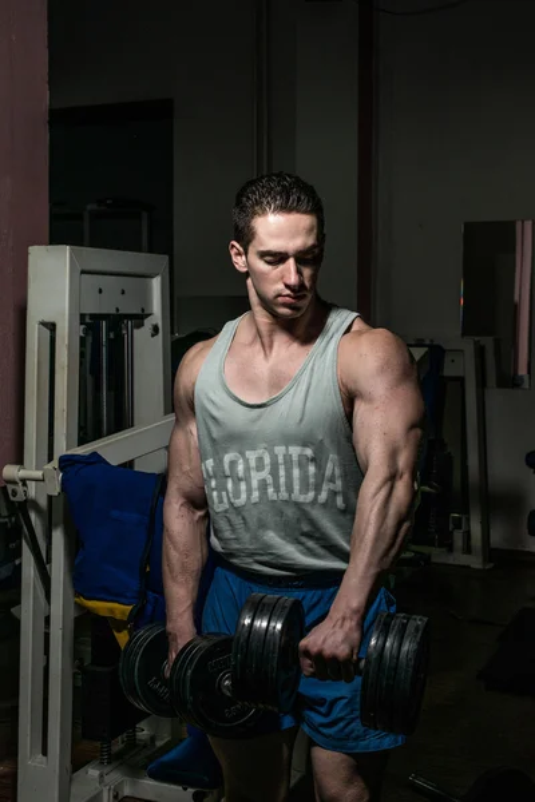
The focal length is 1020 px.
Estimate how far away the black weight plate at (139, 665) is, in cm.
191.8
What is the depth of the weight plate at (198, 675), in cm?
178.4
